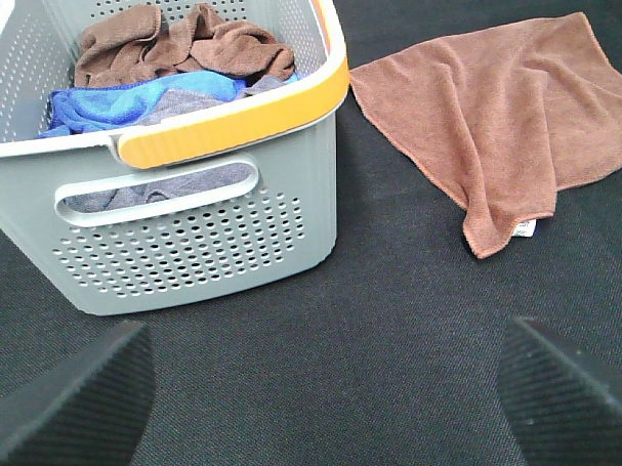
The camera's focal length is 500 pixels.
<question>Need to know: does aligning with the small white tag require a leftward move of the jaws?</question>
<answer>no</answer>
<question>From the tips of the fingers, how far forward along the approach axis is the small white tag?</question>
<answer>12.1 inches</answer>
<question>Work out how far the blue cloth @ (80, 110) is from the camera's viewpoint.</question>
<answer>18.6 inches</answer>
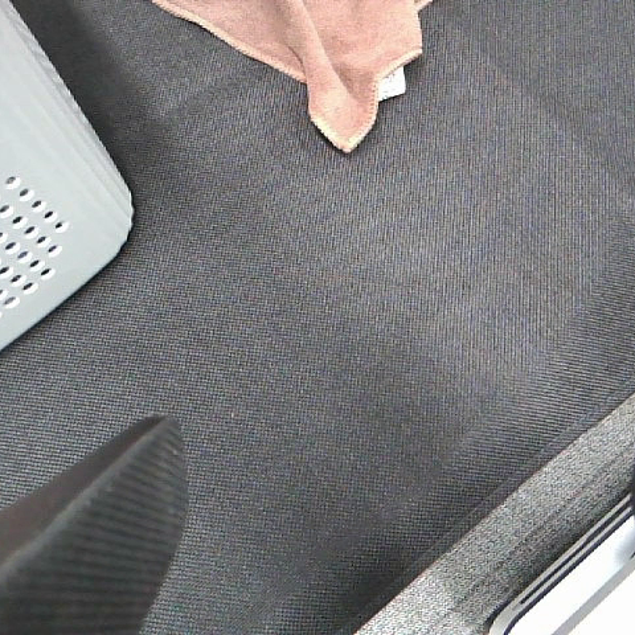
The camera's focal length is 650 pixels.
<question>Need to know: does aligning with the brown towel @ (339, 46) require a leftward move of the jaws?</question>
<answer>yes</answer>
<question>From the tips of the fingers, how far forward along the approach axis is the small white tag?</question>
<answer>12.1 inches</answer>
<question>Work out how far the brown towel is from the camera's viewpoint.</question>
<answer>15.8 inches</answer>
